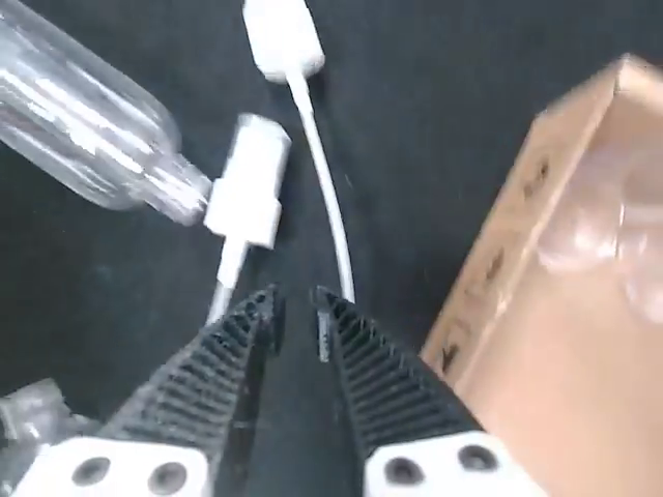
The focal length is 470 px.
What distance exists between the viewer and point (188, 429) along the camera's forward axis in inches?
3.32

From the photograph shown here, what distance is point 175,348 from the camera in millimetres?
183

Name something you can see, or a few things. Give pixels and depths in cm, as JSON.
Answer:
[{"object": "box", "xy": [497, 269], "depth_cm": 15.2}]

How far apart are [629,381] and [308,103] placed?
166 millimetres

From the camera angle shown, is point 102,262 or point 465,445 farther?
point 102,262

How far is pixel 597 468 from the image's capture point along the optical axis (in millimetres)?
184

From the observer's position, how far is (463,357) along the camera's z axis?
14.7 centimetres

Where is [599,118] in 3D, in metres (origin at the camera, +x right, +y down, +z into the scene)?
(0.082, -0.037, 0.142)

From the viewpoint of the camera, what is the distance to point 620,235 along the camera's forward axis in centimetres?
18.4

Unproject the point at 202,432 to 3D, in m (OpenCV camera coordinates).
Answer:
(-0.022, 0.034, 0.084)

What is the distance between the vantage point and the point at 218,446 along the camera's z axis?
0.08 metres

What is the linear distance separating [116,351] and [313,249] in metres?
0.09

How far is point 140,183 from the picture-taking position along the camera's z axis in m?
0.15

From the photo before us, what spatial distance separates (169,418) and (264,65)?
0.418 ft

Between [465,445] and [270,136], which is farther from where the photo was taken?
[270,136]

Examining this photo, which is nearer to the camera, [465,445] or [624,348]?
[465,445]

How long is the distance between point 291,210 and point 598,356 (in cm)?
13.3

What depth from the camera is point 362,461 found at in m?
0.08
